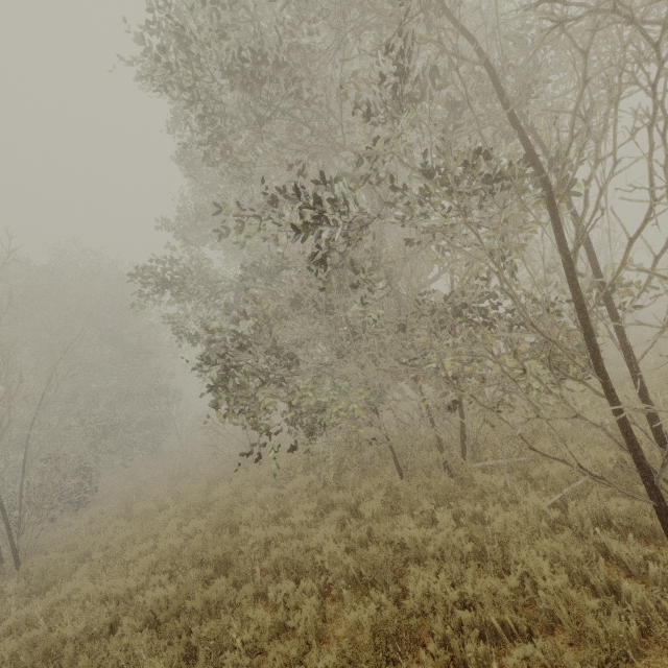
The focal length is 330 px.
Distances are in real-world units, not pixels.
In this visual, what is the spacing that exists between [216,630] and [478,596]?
355 cm

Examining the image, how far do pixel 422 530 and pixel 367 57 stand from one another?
10460mm

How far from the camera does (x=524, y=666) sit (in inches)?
121

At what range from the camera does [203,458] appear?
1845 centimetres

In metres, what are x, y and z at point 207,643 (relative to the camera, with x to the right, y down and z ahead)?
(-1.71, 4.18, 4.51)

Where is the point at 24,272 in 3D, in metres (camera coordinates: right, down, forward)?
(-19.44, -3.84, 20.98)

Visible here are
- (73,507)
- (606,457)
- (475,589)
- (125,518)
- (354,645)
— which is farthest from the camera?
(73,507)

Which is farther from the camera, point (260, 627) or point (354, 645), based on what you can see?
point (260, 627)

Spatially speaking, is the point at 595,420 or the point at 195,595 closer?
the point at 195,595

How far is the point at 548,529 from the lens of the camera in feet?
15.7

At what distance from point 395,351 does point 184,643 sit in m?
6.37

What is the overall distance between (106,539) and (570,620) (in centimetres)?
1158

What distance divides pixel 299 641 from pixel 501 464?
4.79 m

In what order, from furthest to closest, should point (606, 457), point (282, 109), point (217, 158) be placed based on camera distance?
point (217, 158) > point (282, 109) > point (606, 457)

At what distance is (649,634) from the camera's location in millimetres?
3266

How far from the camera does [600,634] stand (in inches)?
121

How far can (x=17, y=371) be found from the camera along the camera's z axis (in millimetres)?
11781

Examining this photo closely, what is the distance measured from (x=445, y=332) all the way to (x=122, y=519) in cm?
1252

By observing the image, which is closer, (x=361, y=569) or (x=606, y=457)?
(x=361, y=569)

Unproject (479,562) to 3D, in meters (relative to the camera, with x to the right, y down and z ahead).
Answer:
(1.95, 3.06, 4.48)

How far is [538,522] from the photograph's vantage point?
15.9 feet

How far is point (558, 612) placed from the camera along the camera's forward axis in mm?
3441

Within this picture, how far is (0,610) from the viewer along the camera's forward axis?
24.1 ft
